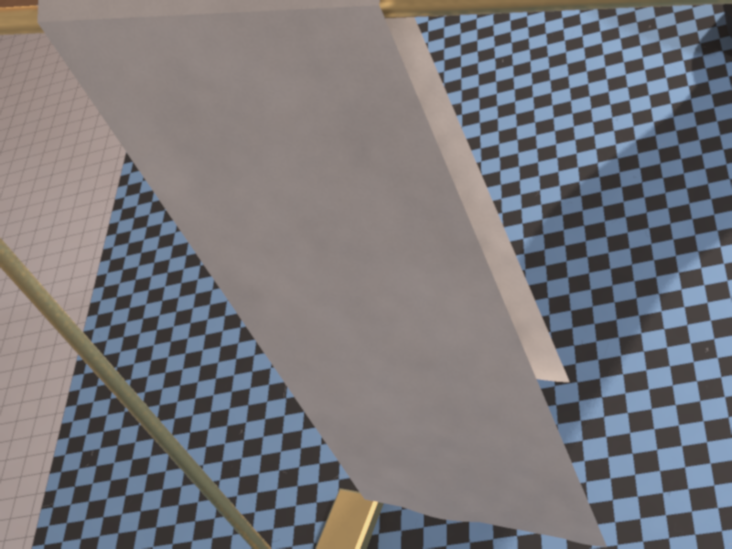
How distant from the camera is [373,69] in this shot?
12.57 inches

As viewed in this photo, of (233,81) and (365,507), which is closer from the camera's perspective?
(233,81)

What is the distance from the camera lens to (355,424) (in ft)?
1.606

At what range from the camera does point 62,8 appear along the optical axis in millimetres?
350

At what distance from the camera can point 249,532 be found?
2.188ft

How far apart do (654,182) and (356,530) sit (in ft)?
1.078

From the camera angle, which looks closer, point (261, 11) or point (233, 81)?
point (261, 11)

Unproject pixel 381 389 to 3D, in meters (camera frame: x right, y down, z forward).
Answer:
(0.006, 0.043, 0.456)

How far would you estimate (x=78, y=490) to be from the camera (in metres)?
0.881

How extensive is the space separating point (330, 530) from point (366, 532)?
0.024 meters

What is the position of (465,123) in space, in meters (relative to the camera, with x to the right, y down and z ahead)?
(0.080, -0.121, 0.983)

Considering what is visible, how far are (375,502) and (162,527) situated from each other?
160 mm

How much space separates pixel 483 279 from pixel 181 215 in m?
0.107

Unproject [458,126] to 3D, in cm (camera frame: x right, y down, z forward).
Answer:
(2.6, -4.2, 34.6)

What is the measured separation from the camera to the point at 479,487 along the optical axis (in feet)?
1.619

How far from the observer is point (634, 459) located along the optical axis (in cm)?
73.9

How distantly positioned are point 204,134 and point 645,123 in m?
0.605

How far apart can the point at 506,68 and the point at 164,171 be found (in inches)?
25.81

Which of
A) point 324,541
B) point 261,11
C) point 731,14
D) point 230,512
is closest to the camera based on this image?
point 261,11

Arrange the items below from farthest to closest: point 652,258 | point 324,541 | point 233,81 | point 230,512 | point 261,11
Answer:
point 652,258 > point 324,541 > point 230,512 > point 233,81 > point 261,11

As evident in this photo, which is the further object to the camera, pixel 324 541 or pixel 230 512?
pixel 324 541

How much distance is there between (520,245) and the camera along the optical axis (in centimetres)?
88.0

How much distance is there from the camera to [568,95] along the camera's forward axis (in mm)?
961
